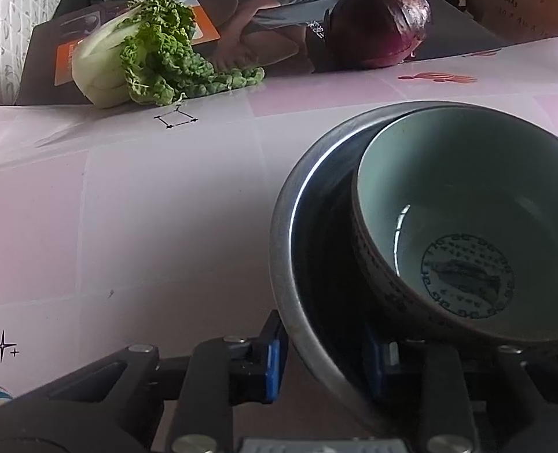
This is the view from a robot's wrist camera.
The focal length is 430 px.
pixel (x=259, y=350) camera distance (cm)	10.4
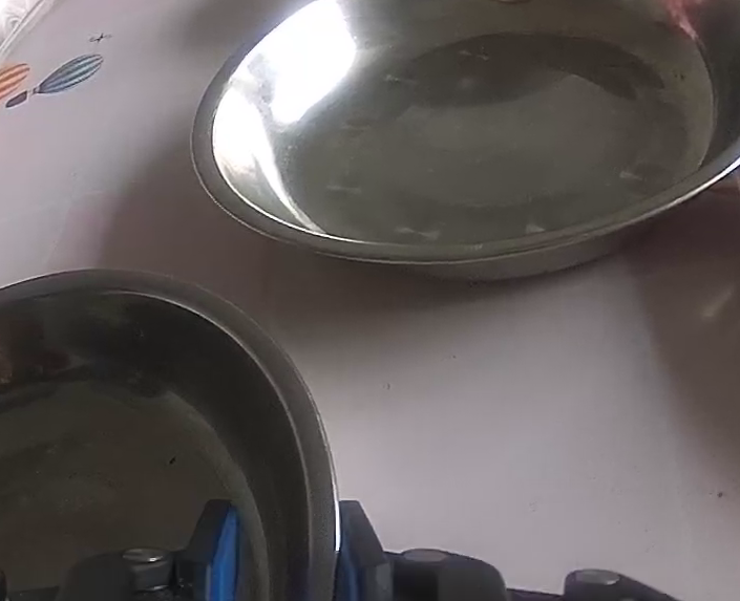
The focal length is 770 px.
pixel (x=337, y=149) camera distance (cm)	28.2
